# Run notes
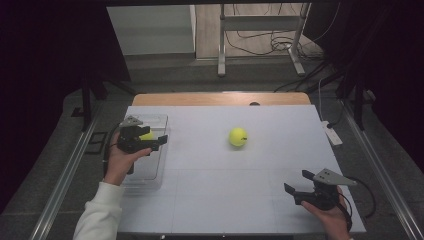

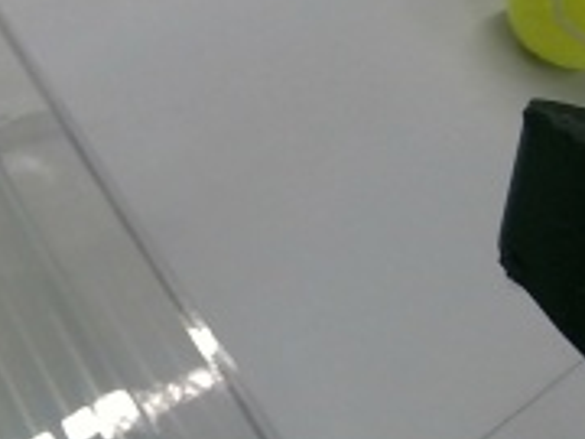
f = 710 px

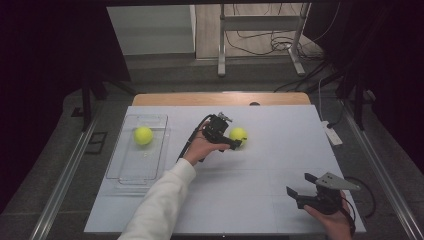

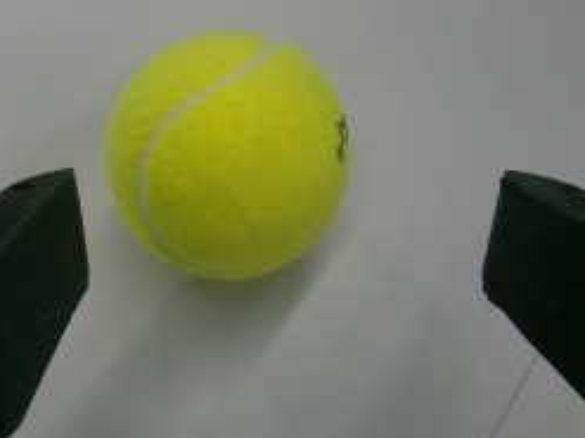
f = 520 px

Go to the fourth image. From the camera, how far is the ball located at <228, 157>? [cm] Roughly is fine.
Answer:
Close to 11 centimeters.
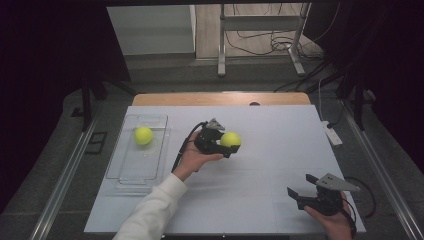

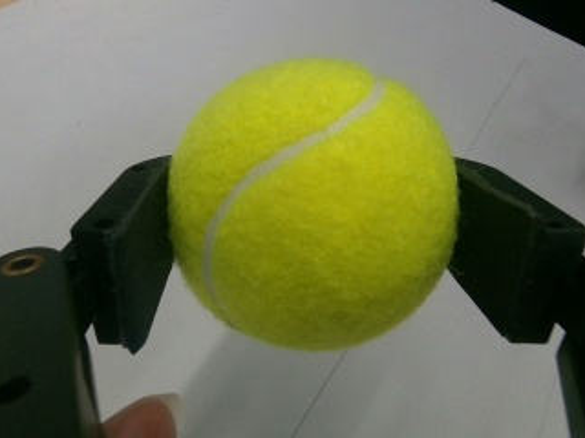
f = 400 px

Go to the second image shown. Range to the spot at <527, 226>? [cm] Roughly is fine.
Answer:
It's roughly 10 centimeters from the lens.
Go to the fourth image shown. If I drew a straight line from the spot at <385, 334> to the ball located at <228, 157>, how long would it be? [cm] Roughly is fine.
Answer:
Looks like 9 centimeters.
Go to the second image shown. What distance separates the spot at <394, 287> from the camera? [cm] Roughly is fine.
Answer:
25 centimeters.
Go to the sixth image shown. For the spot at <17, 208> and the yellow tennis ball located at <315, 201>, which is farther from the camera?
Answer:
the spot at <17, 208>
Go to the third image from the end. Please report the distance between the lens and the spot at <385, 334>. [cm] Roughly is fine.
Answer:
Depth: 17 centimeters.
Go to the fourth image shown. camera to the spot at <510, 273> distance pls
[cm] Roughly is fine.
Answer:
About 10 centimeters from the camera.
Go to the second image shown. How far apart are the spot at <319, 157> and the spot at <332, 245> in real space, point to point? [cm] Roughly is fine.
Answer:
Best guess: 4 centimeters.
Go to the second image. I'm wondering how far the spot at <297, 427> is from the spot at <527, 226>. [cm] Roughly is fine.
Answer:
approx 13 centimeters
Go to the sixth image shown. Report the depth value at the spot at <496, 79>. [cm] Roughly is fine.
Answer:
I'd estimate 32 centimeters.
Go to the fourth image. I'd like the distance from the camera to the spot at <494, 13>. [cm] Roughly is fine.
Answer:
It's about 24 centimeters away.
